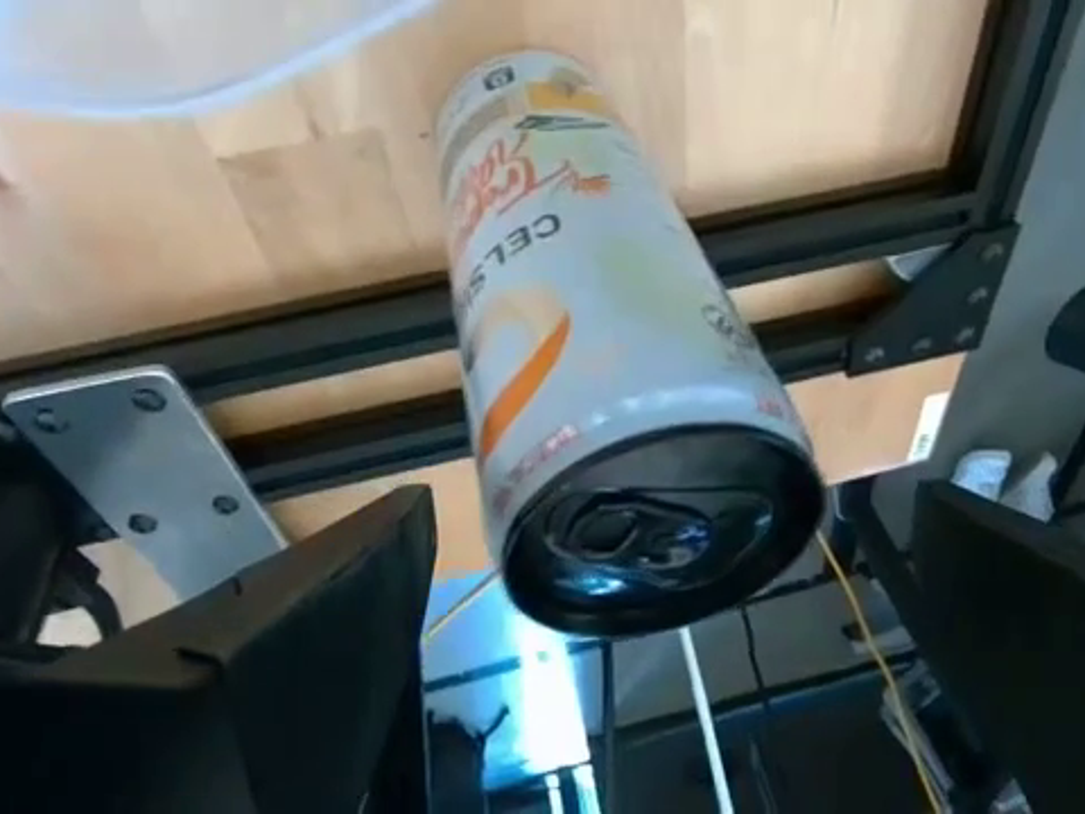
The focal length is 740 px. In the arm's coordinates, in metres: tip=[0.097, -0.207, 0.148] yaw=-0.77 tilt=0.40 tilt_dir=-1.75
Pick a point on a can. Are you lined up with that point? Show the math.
Can: pixel (652, 487)
Where the gripper would land: (671, 528)
Offset right in the picture ≈ -0.003 m
Offset up in the picture ≈ 0.011 m
Picture right, in the arm's axes = (cos(yaw), sin(yaw)) = (cos(-0.77), sin(-0.77)) = (0.718, -0.696)
Picture up, in the arm's axes = (-sin(yaw), cos(yaw)) = (0.696, 0.718)
Move = offset right × picture right + offset up × picture up = -0.003 × (0.718, -0.696) + 0.011 × (0.696, 0.718) = (0.006, 0.010) m
Target = tip + move = (0.097, -0.207) + (0.006, 0.010) = (0.103, -0.197) m
Distance to move = √(0.006² + 0.010²) = 0.012 m
Lined up (within 0.02 m)? 0.012 < 0.02, so yes
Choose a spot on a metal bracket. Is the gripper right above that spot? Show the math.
Metal bracket: pixel (116, 426)
Where the gripper would land: (671, 528)
Offset right in the picture ≈ -0.140 m
Offset up in the picture ≈ -0.076 m (measured parallel to the ground, though from here the point appears above the landing spot)
Picture right, in the arm's axes = (cos(yaw), sin(yaw)) = (cos(-0.77), sin(-0.77)) = (0.718, -0.696)
Picture up, in the arm's axes = (-sin(yaw), cos(yaw)) = (0.696, 0.718)
Move = offset right × picture right + offset up × picture up = -0.140 × (0.718, -0.696) + (-0.076) × (0.696, 0.718) = (-0.153, 0.043) m
Target = tip + move = (0.097, -0.207) + (-0.153, 0.043) = (-0.056, -0.164) m
Distance to move = √((-0.153)² + 0.043²) = 0.159 m
Lined up (within 0.02 m)? 0.159 ≥ 0.02, so no
